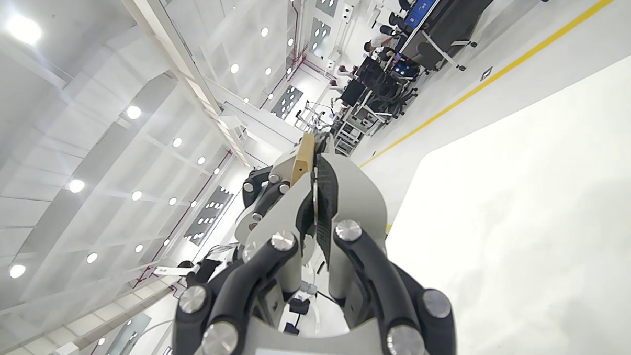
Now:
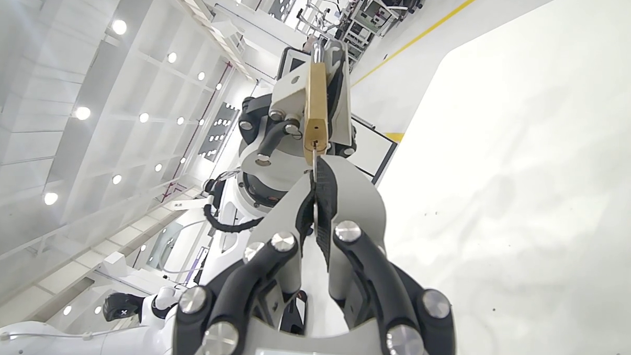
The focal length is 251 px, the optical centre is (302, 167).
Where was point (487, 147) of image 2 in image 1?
[467, 243]
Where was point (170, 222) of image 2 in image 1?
[137, 312]
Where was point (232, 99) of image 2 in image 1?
[227, 183]
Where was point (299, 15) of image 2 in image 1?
[297, 115]
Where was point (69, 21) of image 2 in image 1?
[89, 102]
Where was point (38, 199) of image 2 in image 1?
[4, 270]
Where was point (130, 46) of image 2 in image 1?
[140, 129]
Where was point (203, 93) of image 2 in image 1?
[200, 177]
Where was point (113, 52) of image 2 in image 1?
[122, 133]
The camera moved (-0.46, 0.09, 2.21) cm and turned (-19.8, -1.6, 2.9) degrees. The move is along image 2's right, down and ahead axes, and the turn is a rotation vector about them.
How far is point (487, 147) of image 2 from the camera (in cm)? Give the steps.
In image 1: (467, 243)
Lens distortion: small
With the camera's turn undone = (467, 243) rotated by (19.8, 1.6, -2.9) degrees = (472, 146)
Shift in x = 472 - 487 = -15 px
Pixels from centre = 472 - 302 = 170 px
Depth = (focal length · move right - pixels from centre · move ahead) / shift = (251 · (-0.46) - 170 · 2.21) / (-15) = (-115.46 - 375.7) / (-15) = -491.16 / (-15) = 32.7 cm
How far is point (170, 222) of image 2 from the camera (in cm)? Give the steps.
In image 1: (137, 312)
Lens distortion: too large to triangulate
Estimated depth ≈ 616.5 cm
